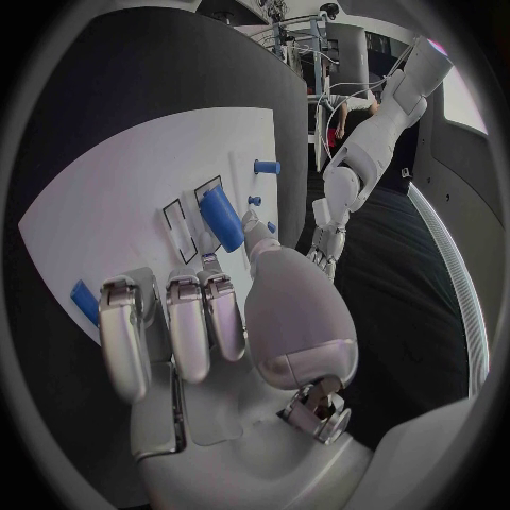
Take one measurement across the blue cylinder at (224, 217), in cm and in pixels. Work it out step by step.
Real span ≈ 3.1 cm
Opposite edges: (210, 227), (234, 212)
Span in the image = √((234 − 210)² + (227 − 212)²) = 28 px
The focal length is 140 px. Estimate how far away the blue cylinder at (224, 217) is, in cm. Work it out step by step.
Distance = focal length × real span ÷ span in the image = 140 × 3.1 ÷ 28 = 15.5 cm
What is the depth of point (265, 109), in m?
0.232
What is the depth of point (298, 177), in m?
0.503
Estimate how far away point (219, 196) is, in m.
0.149
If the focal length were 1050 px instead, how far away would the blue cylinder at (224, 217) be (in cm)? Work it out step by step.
Distance = focal length × real span ÷ span in the image = 1050 × 3.1 ÷ 28 = 116.2 cm
